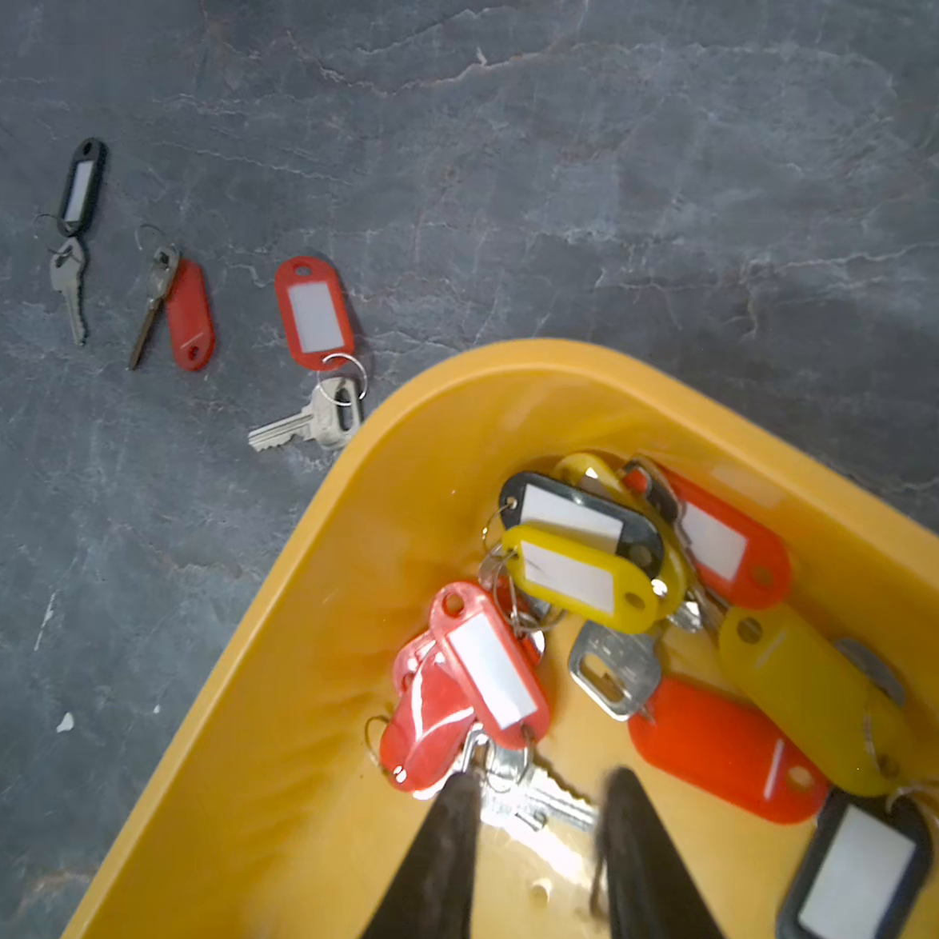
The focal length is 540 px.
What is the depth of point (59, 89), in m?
0.287
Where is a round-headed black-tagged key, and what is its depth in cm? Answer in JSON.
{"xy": [537, 501], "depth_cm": 14.8}
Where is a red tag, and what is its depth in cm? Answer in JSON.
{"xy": [313, 308], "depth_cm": 19.7}
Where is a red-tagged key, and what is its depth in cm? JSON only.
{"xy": [702, 737], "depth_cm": 13.8}
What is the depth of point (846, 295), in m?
0.145
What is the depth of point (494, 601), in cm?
15.5
